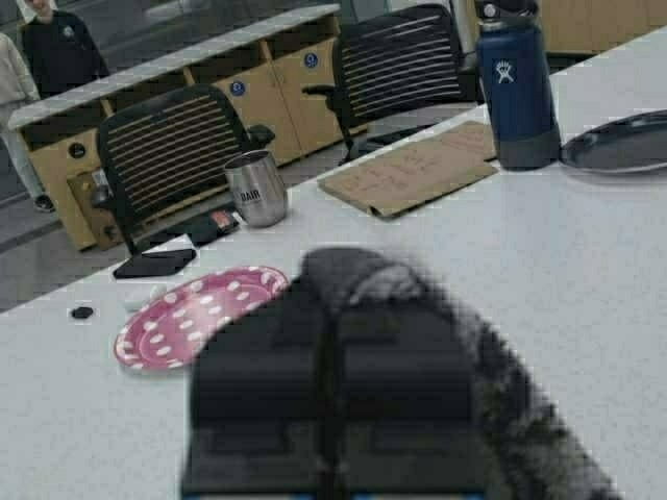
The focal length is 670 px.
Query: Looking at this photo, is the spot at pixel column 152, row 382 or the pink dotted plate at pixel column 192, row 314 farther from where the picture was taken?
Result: the pink dotted plate at pixel column 192, row 314
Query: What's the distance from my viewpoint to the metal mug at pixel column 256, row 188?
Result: around 37.4 in
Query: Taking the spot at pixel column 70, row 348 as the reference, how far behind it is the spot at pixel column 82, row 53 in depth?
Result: around 132.5 in
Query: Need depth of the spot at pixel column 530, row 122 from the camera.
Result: around 33.5 in
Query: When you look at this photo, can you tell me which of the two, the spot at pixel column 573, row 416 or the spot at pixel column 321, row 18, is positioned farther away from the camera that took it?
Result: the spot at pixel column 321, row 18
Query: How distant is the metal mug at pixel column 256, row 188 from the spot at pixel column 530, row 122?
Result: around 15.1 in
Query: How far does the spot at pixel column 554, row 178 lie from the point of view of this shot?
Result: around 33.1 in
